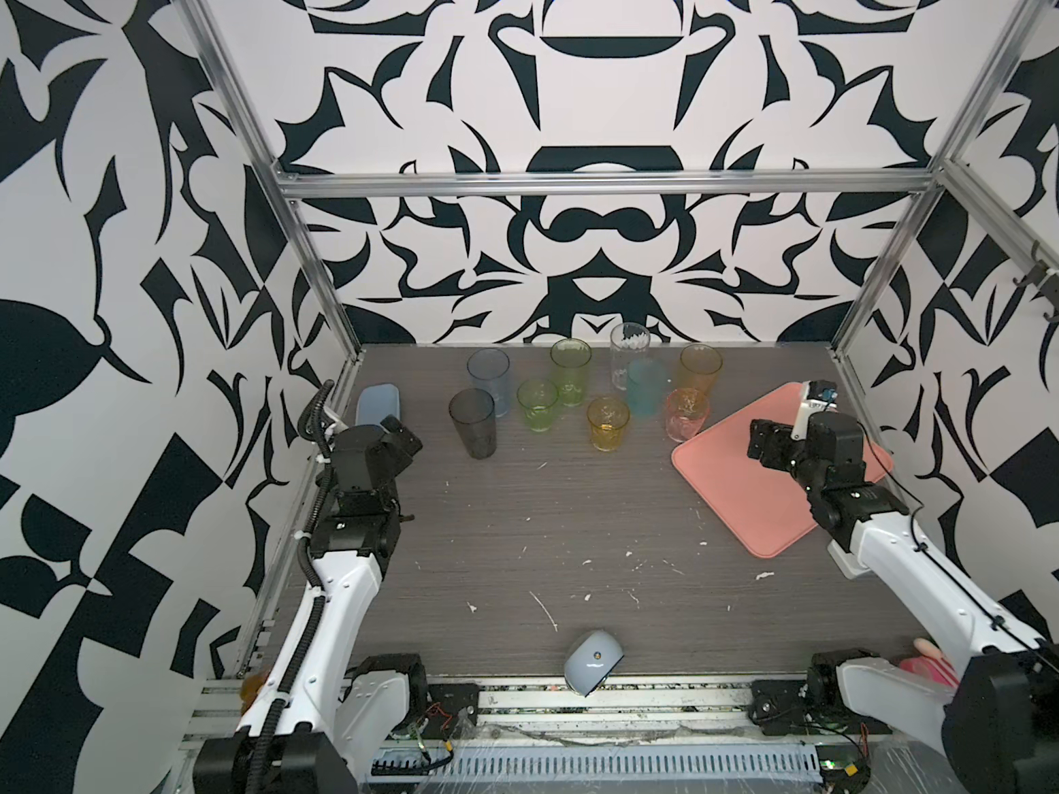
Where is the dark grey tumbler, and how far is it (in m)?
(472, 409), 0.954 m
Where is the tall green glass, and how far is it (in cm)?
(570, 357), 103.9 cm
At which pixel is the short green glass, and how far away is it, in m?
(531, 394), 1.052 m
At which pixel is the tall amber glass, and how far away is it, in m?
(700, 365), 1.023 m
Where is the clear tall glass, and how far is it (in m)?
(631, 343), 1.137 m
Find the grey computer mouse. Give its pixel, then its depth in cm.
(595, 655), 71.4 cm
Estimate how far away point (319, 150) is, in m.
0.91
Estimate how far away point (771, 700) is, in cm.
75.7
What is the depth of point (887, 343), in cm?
111.9
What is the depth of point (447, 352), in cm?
125.8
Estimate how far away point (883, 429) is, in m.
1.15
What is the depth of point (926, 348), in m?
0.99
